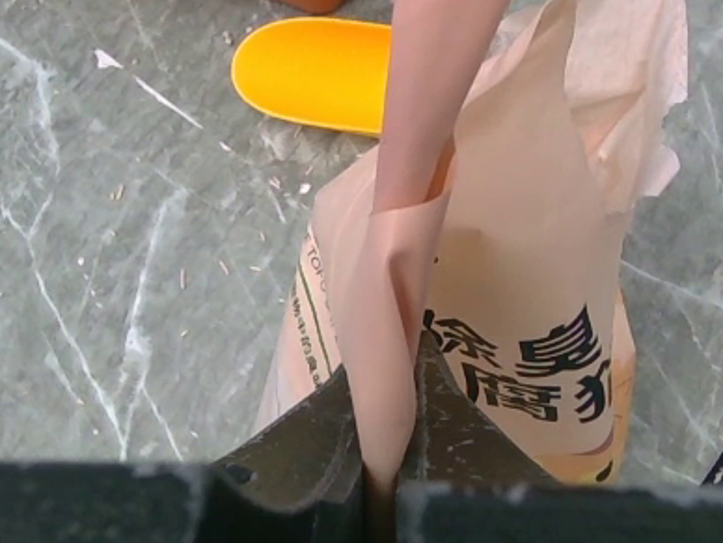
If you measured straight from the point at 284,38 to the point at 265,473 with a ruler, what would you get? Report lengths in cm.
around 36.3 cm
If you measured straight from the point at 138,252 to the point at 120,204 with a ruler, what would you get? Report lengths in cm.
around 3.4 cm
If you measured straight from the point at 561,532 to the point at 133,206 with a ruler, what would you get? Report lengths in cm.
around 41.8 cm
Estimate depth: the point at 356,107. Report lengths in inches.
around 15.5 in
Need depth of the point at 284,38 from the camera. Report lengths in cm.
around 40.7 cm
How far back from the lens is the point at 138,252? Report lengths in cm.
around 41.2 cm
